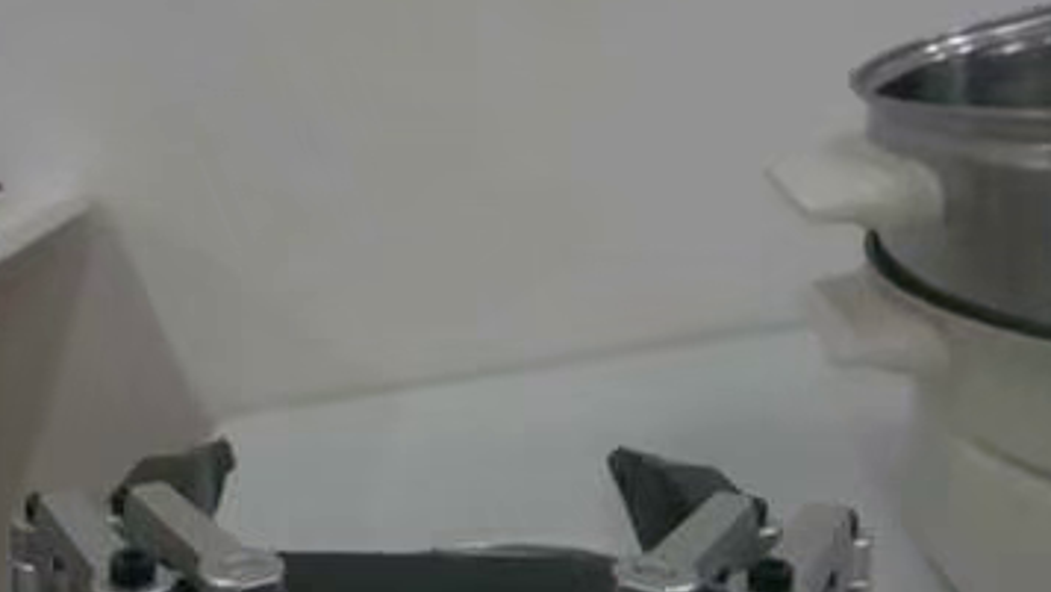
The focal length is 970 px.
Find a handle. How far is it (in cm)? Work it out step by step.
Position in the image: (858, 184)
Endpoints: (772, 182), (937, 182)
Span in pixels = 937 - 772 = 165 px
Actual span ~ 6.0 cm
Distance = focal length * actual span / span in pixels = 970 * 6.0 / 165 = 35.3 cm
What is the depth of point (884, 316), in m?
0.379
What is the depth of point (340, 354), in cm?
75.6
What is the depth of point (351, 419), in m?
0.720
